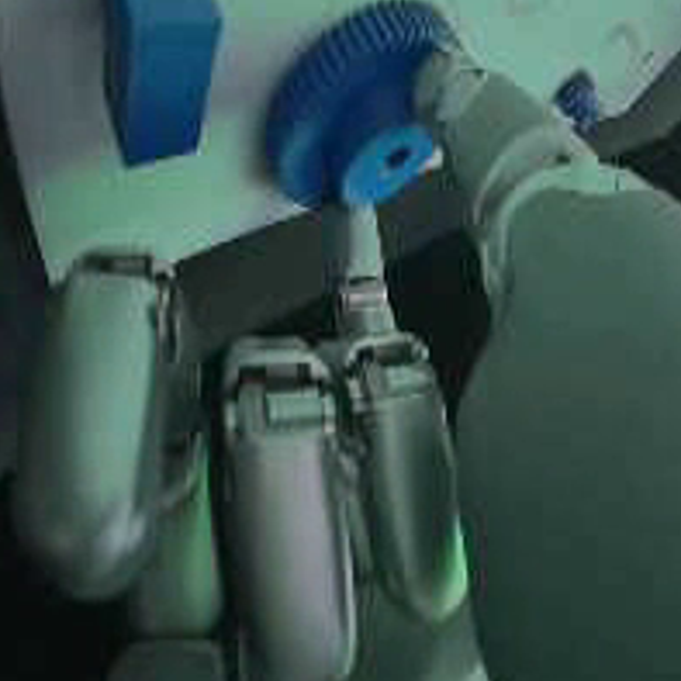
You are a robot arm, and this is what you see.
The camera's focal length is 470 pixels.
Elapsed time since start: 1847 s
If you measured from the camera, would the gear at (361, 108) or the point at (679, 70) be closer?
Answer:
That would be the gear at (361, 108).
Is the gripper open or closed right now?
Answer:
closed on a blue toothed part
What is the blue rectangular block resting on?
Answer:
a pale, light-coloured surface
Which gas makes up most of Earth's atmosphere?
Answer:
nitrogen
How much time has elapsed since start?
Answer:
1847 s
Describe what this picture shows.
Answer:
A grey multi-fingered robot hand is holding a blue toothed wheel near a pale surface with a blue block on it.
